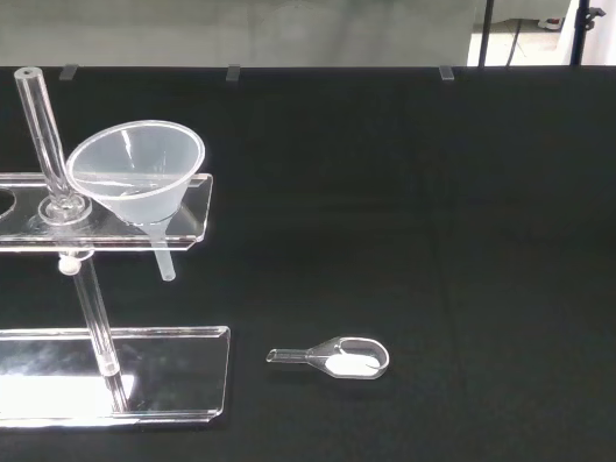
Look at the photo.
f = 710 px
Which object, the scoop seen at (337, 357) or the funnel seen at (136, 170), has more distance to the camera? scoop
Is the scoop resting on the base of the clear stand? No, the scoop is lying on the black surface.
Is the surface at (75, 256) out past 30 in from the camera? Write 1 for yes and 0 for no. 0
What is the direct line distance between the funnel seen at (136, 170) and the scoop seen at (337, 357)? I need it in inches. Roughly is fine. 9
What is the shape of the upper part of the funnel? A cone with a round rim.
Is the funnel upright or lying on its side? Upright, held in the stand.
